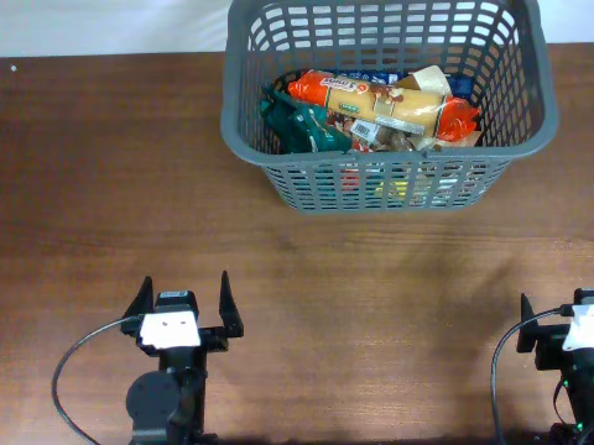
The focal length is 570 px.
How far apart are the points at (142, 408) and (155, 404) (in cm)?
1.3
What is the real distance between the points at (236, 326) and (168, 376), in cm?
14.1
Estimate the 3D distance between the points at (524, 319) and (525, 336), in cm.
2.2
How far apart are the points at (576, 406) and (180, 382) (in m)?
0.457
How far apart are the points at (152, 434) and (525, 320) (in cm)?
46.5
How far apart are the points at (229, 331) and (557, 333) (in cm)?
42.3
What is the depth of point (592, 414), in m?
0.647
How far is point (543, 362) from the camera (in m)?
0.739
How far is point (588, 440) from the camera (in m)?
0.628
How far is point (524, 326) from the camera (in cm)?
72.6
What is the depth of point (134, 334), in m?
0.720
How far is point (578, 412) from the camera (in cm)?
66.4
